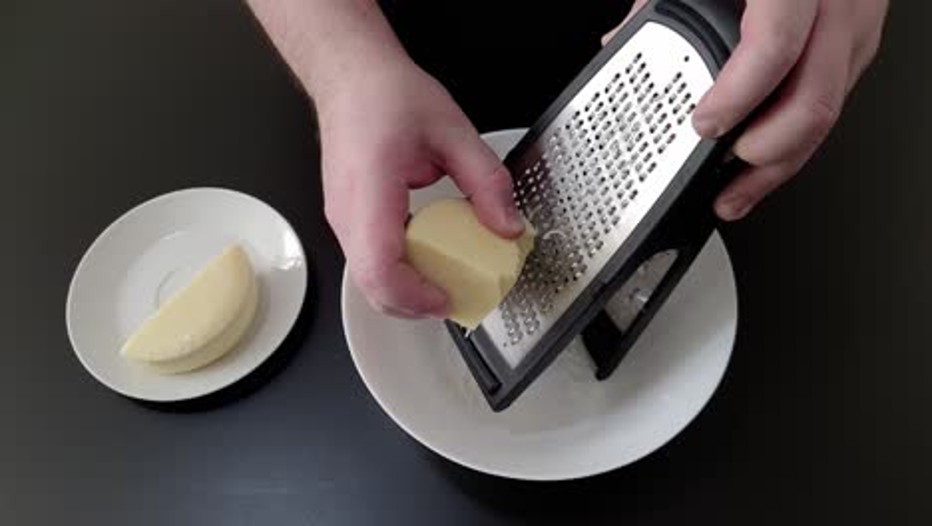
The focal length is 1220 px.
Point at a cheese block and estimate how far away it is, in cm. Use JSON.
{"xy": [200, 317], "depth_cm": 73.2}
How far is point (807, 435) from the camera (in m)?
0.70
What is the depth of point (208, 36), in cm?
89.3
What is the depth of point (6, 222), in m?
0.81
